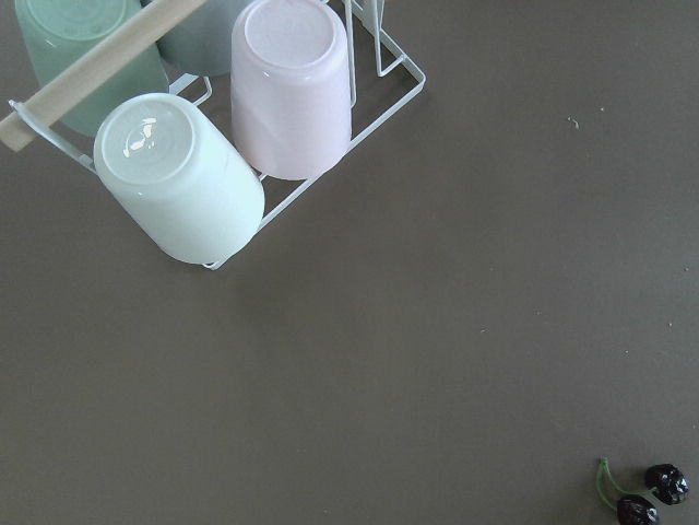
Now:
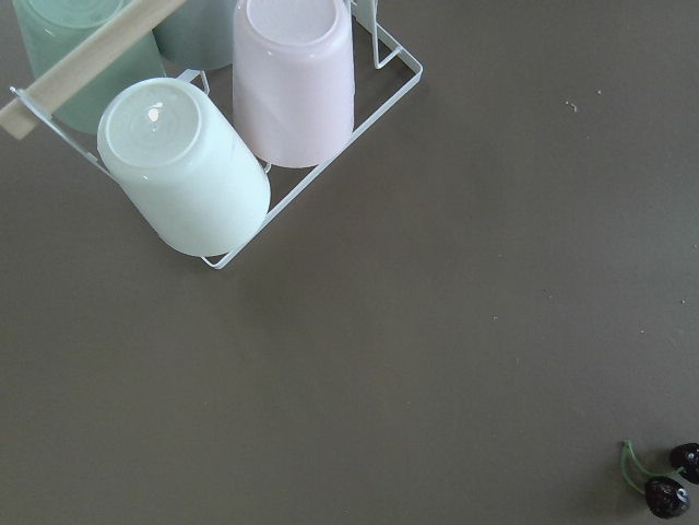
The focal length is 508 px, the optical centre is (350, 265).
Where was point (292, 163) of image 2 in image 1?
[286, 175]
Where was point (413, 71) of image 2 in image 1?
[416, 80]
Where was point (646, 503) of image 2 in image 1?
[617, 519]
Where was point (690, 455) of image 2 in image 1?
[664, 476]
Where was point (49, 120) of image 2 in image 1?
[47, 133]
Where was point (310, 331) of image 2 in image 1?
[300, 335]
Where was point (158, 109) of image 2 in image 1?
[154, 126]
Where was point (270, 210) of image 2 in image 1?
[265, 216]
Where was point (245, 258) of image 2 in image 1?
[240, 260]
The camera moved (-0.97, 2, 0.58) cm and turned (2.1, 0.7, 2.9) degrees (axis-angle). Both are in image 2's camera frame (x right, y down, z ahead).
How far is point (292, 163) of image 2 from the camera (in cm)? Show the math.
In image 1: (286, 175)
Lens distortion: small
Corrected for the turn = (286, 175) rotated by (-2.1, -0.7, -2.9) degrees = (276, 197)
Shift in y = 197 - 163 = 34 px
Pixels from centre = 197 - 265 = -68 px
Depth = (focal length * move down - pixels from centre * move ahead) / shift = (508 * 2 - (-68) * 0.58) / 34 = (1016 - (-39.44)) / 34 = 1055.44 / 34 = 31.0 cm
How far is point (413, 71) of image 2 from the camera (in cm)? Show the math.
In image 1: (416, 80)
Lens distortion: small
Corrected for the turn = (416, 80) rotated by (-2.1, -0.7, -2.9) degrees = (400, 98)
Shift in y = 98 - 71 = 27 px
Pixels from centre = 98 - 265 = -167 px
Depth = (focal length * move down - pixels from centre * move ahead) / shift = (508 * 2 - (-167) * 0.58) / 27 = (1016 - (-96.86)) / 27 = 1112.86 / 27 = 41.2 cm
